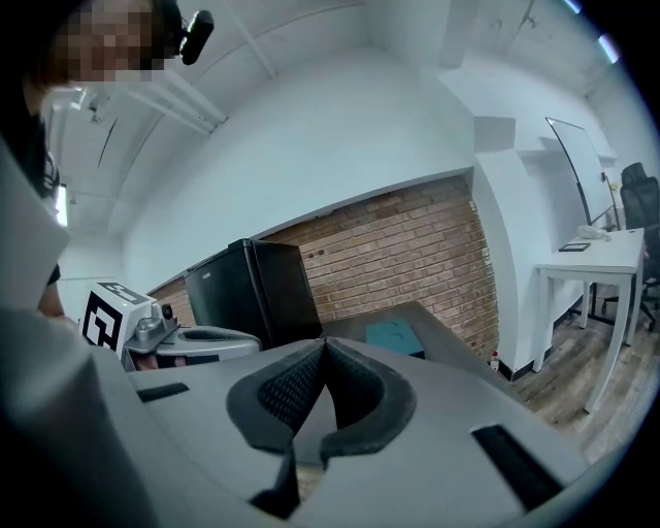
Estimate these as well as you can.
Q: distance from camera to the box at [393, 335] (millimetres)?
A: Depth: 449mm.
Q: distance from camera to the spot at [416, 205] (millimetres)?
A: Depth: 865mm.
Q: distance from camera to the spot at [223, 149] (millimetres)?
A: Depth: 1067mm.
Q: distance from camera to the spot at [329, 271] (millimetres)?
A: Depth: 984mm.
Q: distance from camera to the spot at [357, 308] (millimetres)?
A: Depth: 940mm.
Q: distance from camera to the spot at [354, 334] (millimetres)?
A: Depth: 680mm.
